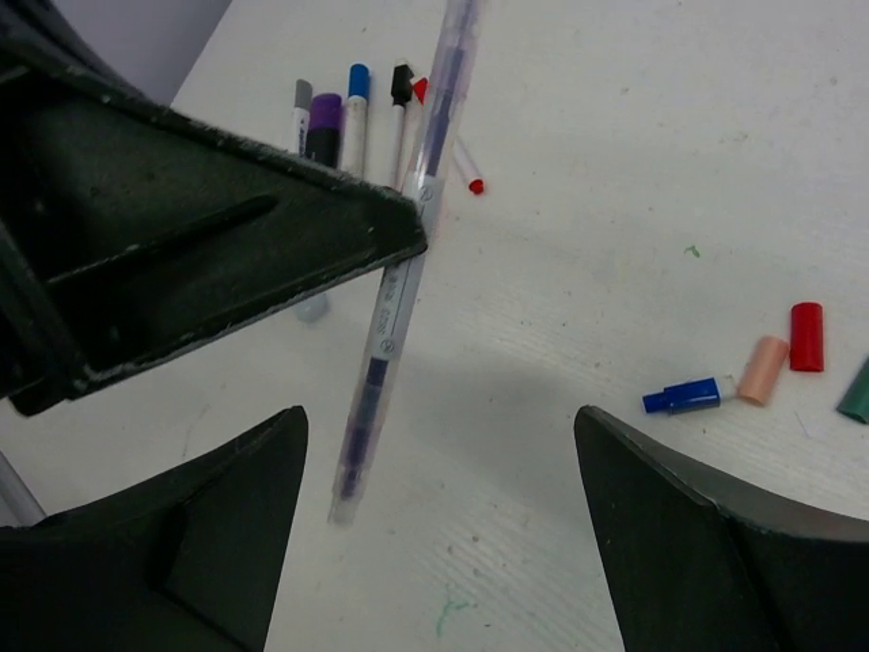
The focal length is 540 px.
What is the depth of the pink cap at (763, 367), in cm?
24.6
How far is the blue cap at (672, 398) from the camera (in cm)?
23.8
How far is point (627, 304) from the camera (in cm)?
28.1
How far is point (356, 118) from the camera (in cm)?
39.2
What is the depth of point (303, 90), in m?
0.43
